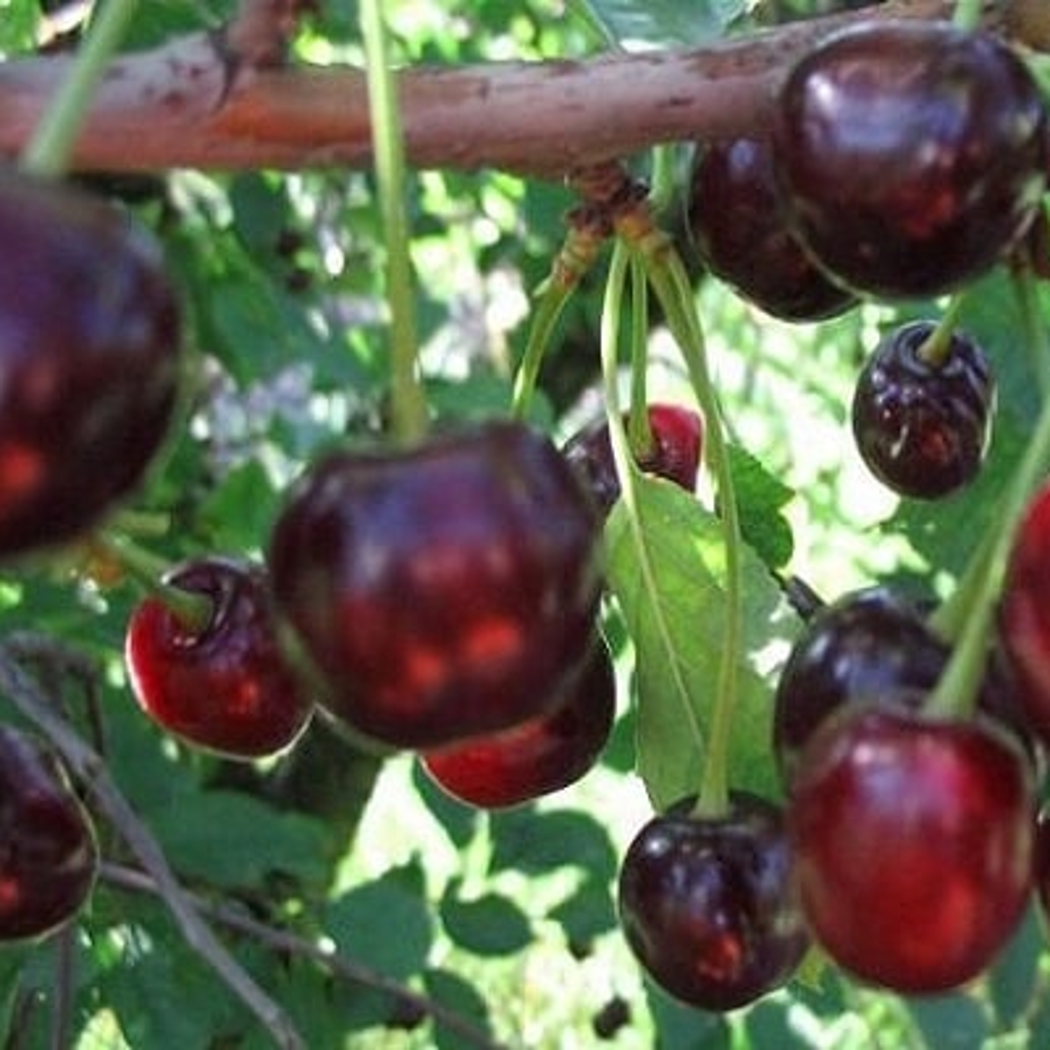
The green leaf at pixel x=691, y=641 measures 1.4 centimetres across.
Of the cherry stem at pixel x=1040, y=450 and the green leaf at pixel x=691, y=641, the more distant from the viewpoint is the green leaf.
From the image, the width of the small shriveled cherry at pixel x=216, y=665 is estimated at 1.7 centimetres.
